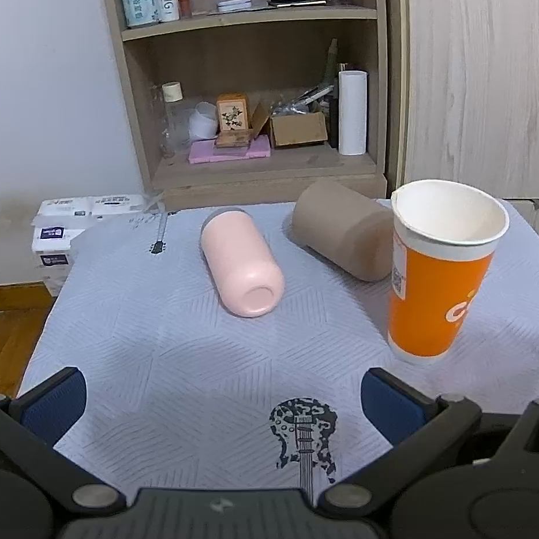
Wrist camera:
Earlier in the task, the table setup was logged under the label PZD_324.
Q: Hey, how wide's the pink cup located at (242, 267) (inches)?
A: Approximately 2.4in.
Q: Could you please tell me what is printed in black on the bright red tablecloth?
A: The tablecloth is pale bluish-white, with guitars printed on it.
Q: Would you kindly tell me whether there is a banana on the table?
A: No, there is no banana on the table.
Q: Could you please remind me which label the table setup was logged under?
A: PZD_324
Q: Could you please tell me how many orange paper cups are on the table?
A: There is one orange paper cup on the table.
